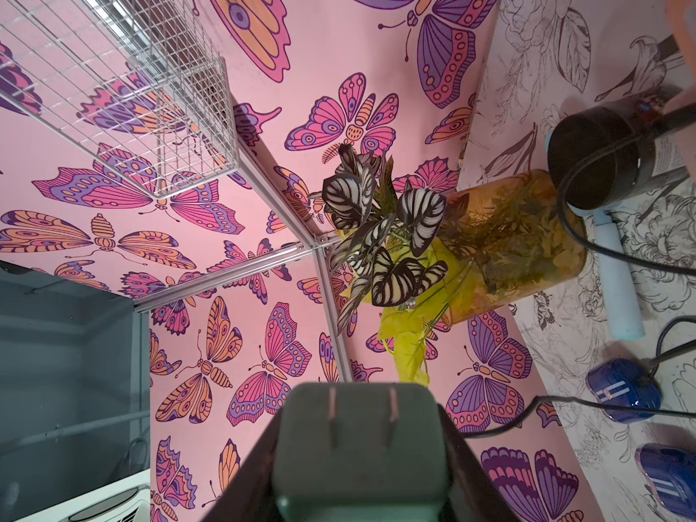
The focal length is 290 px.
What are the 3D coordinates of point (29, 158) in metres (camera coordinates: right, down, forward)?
(-0.452, -0.136, 0.432)

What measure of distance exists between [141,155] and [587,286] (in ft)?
2.128

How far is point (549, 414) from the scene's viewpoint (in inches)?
23.96

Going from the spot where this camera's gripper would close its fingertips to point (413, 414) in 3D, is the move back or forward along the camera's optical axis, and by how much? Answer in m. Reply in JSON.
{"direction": "back", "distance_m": 0.025}

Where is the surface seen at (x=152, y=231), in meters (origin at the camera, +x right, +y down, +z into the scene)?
(-0.416, -0.059, 0.643)

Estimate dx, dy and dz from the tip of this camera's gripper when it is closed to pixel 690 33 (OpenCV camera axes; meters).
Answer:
(0.180, -0.163, 0.052)

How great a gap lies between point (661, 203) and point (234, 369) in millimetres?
857

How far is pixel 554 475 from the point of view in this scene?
57.9cm

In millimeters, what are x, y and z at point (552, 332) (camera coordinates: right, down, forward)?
(325, 105, 455)

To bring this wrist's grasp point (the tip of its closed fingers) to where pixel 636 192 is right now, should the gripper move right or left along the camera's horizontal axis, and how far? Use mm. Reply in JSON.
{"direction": "right", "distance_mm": 203}

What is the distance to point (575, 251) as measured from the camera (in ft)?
1.057

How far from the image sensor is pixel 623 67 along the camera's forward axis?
0.719 feet

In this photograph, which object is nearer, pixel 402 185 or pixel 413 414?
pixel 413 414

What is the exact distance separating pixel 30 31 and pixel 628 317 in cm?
64.2

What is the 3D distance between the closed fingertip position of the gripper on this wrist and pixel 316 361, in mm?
693

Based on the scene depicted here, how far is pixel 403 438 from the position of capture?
0.068 meters

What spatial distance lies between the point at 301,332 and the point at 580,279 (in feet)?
2.035

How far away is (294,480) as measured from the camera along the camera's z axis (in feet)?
0.214

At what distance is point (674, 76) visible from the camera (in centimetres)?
18.7

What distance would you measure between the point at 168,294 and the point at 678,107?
102.2 centimetres

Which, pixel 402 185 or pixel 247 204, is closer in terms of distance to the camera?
pixel 247 204

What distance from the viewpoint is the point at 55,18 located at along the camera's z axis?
303mm

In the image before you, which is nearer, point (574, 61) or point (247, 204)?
point (574, 61)

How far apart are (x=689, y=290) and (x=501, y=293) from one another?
0.496 feet

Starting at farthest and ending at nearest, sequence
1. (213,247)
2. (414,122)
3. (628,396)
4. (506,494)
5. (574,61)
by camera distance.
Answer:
(213,247) > (414,122) > (628,396) > (574,61) > (506,494)

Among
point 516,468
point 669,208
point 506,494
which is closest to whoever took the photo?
point 506,494

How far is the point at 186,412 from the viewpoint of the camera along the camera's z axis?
79.7 cm
